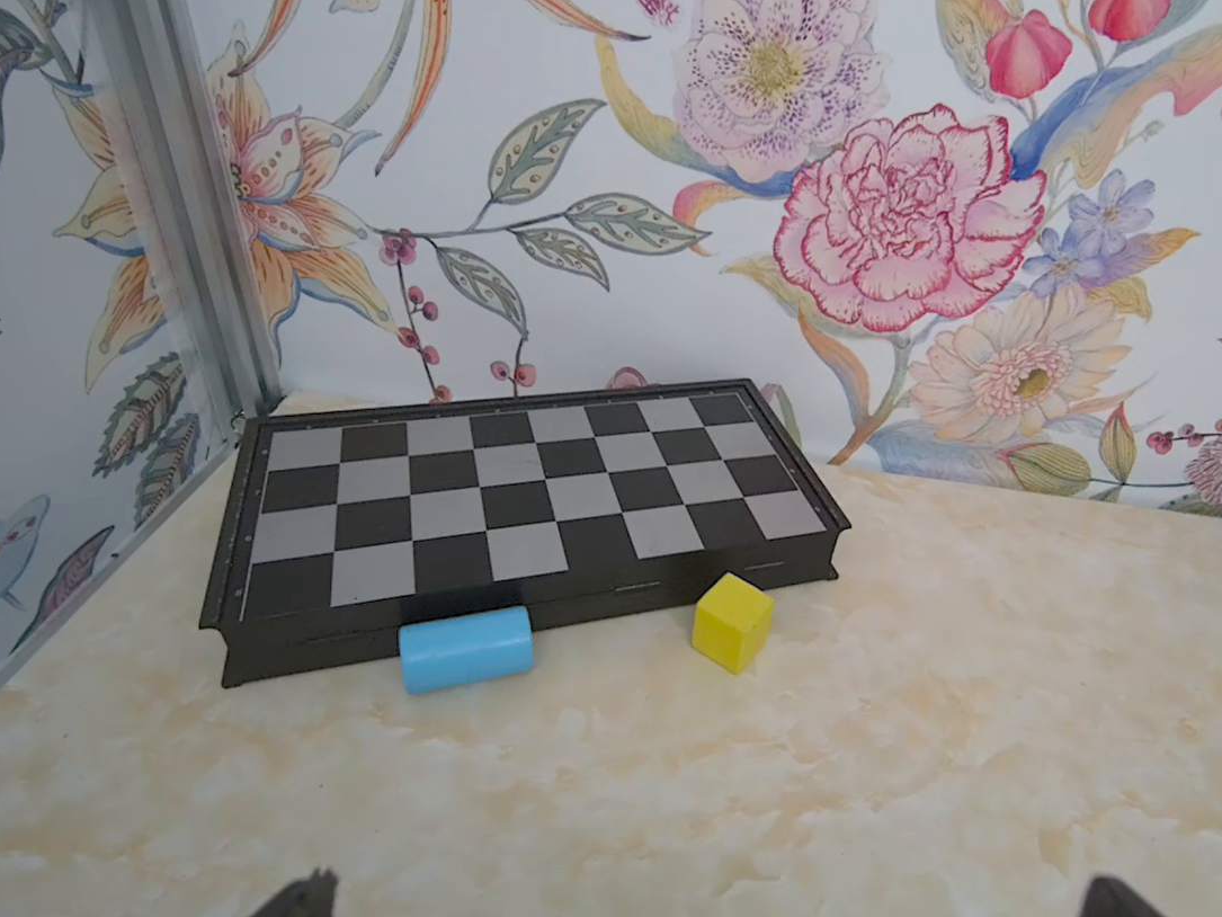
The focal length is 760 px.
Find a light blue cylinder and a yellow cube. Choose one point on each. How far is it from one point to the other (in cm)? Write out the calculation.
Light blue cylinder: at (466, 649), depth ≈ 34.2 cm
Yellow cube: at (732, 620), depth ≈ 36.6 cm
Gap across the image ≈ 12.1 cm
Depth gap = 36.6 - 34.2 = 2.4 cm
Distance = √(gap across the image² + depth gap²) = √(12.1² + 2.4²) = 12.3 cm
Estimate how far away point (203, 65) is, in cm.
44.5
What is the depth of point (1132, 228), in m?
0.46
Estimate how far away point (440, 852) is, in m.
0.29
